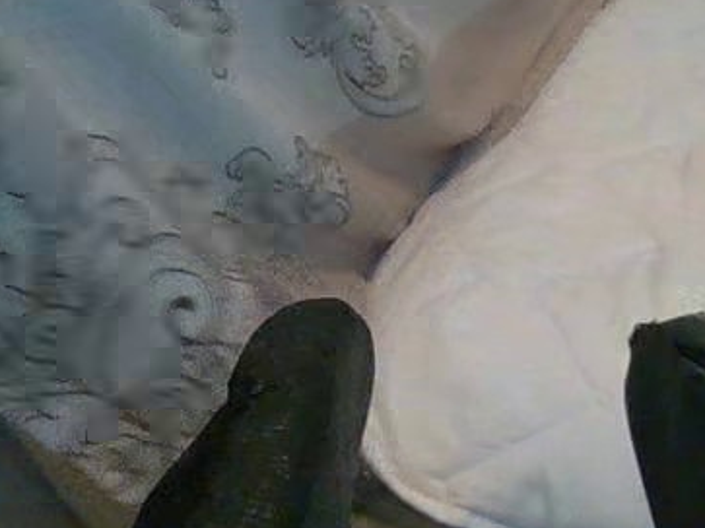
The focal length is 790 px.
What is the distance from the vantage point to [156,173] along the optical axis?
1.093ft

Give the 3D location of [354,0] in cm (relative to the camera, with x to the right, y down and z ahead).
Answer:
(0.1, -15.4, 47.4)

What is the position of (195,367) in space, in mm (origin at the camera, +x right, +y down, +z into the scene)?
(-62, 41, 320)

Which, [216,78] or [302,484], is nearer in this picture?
[302,484]

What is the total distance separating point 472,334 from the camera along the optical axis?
0.44m

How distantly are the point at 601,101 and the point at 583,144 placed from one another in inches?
2.73

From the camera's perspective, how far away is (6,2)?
29.6 cm

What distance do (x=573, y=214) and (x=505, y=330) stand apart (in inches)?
4.43

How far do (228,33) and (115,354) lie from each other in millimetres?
166

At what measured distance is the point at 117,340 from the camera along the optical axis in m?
0.30

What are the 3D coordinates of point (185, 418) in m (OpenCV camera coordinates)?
(-0.067, 0.062, 0.326)

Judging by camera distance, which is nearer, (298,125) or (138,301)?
(138,301)

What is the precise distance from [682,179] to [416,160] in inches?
7.00

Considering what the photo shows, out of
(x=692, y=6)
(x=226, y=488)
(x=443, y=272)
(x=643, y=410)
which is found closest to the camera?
(x=226, y=488)

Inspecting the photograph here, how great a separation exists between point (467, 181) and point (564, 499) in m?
0.26

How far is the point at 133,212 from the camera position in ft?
1.03

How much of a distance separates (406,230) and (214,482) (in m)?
0.48

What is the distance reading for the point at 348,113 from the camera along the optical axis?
1.536 ft

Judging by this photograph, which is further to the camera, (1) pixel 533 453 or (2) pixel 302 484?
(1) pixel 533 453

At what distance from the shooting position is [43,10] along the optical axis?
30.7cm

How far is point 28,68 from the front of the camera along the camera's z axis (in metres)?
0.30

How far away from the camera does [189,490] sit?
68 mm

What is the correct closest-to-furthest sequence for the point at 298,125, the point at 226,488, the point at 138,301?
1. the point at 226,488
2. the point at 138,301
3. the point at 298,125
